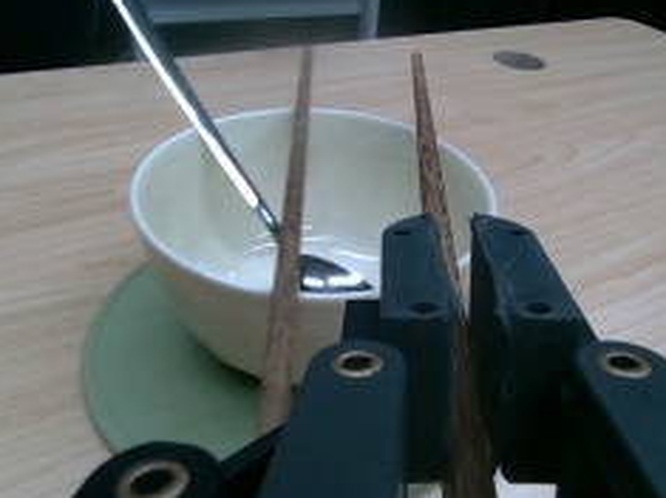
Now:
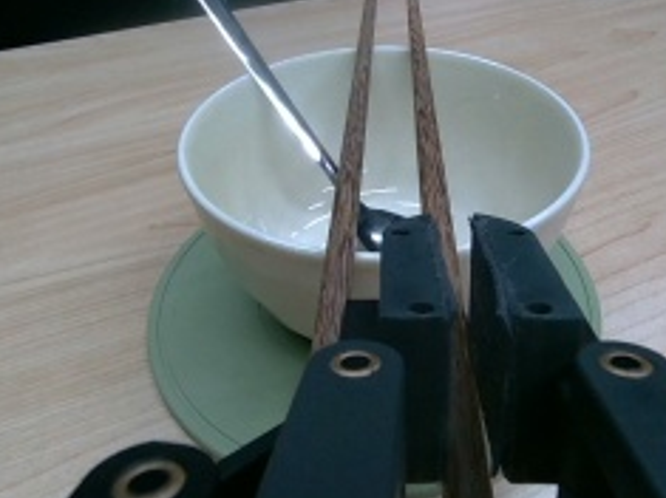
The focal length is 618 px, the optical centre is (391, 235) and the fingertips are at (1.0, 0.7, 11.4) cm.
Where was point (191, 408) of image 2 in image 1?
[127, 439]
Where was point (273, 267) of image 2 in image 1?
[218, 303]
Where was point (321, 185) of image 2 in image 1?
[257, 232]
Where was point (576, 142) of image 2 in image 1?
[485, 201]
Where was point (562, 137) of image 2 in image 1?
[473, 196]
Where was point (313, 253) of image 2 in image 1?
[259, 291]
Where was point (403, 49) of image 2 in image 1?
[339, 112]
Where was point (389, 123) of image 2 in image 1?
[323, 180]
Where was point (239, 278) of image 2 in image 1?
[180, 314]
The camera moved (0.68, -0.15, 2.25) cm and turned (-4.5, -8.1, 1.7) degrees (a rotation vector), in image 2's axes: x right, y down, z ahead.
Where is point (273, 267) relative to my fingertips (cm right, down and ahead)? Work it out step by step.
In image 1: (218, 303)
Lens distortion: small
Without the rotation = (218, 303) rotated by (4.5, 8.1, -1.7) degrees = (311, 257)
Parallax in x = 311 - 273 = 38 px
Pixels from centre = 311 - 391 = -80 px
Depth = (focal length * move right - pixels from centre * move ahead) / parallax = (618 * 0.68 - (-80) * 2.25) / 38 = (420.24 - (-180)) / 38 = 600.24 / 38 = 15.8 cm
Right of the camera = (x - centre x) * depth / focal length = (273 - 391) * 15.8 / 618 = -3.0 cm
Down from the camera = (y - centre y) * depth / focal length = (267 - 235) * 15.8 / 618 = 0.8 cm
Offset = (right, down, depth) - fingertips = (-3.0, 0.8, 15.8) - (1.0, 0.7, 11.4) = (-4.0, 0.1, 4.4) cm
Would closing now pinch that exact spot? no
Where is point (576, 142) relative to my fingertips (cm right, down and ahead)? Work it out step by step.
In image 1: (485, 201)
Lens distortion: small
Without the rotation = (485, 201) rotated by (4.5, 8.1, -1.7) degrees = (576, 146)
Parallax in y = 146 - 142 = 4 px, too small to triangulate
Depth: about 18.3 cm
Right of the camera = (x - centre x) * depth / focal length = (576 - 391) * 18.3 / 618 = 5.5 cm
Down from the camera = (y - centre y) * depth / focal length = (142 - 235) * 18.3 / 618 = -2.8 cm
Offset = (right, down, depth) - fingertips = (5.5, -2.8, 18.3) - (1.0, 0.7, 11.4) = (4.5, -3.5, 6.9) cm
Would closing now pinch that exact spot? no
